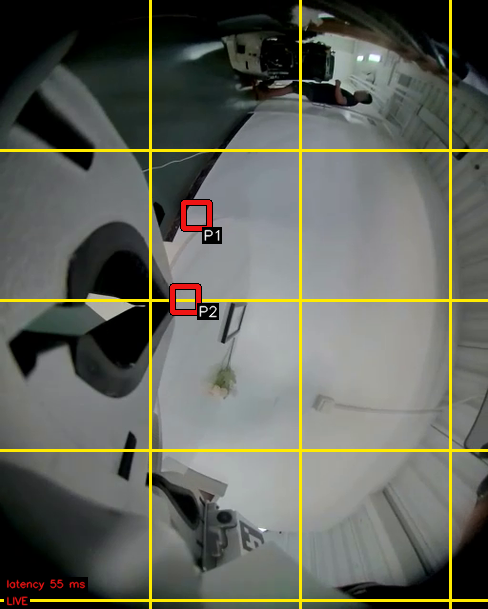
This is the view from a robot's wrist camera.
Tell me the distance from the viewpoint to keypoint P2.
251 millimeters.

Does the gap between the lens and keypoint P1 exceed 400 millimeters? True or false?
True.

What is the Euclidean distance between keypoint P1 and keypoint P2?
988 millimeters.

